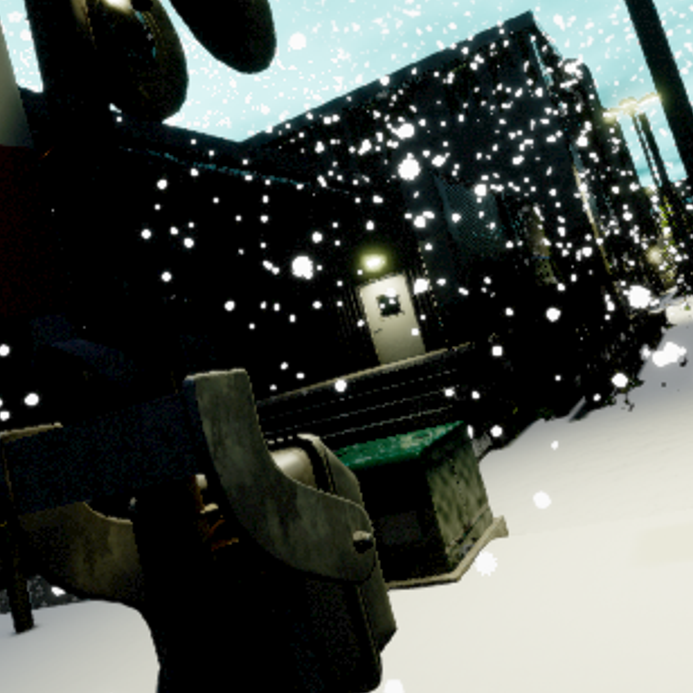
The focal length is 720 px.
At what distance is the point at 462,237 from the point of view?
21.9 m

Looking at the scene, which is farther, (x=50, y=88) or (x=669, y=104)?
(x=669, y=104)

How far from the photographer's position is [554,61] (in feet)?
128

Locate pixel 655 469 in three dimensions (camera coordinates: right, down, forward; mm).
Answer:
(3417, 1275, 8134)

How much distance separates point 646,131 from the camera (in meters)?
4.98

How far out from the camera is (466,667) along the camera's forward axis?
4525 millimetres

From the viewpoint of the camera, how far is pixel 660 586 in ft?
15.8

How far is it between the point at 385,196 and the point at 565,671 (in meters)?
18.0

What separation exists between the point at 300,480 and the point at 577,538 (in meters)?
4.57

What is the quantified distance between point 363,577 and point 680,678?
2.34m

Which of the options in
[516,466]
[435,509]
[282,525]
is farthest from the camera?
[516,466]

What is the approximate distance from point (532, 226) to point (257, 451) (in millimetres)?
31788

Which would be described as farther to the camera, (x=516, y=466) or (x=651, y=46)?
(x=516, y=466)

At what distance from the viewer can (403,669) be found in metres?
4.75

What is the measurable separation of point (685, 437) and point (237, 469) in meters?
8.62

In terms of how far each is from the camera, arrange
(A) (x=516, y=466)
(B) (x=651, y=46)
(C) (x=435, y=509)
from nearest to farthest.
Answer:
(B) (x=651, y=46) → (C) (x=435, y=509) → (A) (x=516, y=466)

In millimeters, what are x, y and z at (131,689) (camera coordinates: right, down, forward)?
(-1587, 2476, 5832)

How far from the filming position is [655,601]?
461 cm

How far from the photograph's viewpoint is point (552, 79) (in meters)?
41.0

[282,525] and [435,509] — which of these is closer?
[282,525]

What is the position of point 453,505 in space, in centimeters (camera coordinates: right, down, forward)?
(93, 131, 647)

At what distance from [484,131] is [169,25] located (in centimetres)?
3472

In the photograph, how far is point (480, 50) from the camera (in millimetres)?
34295
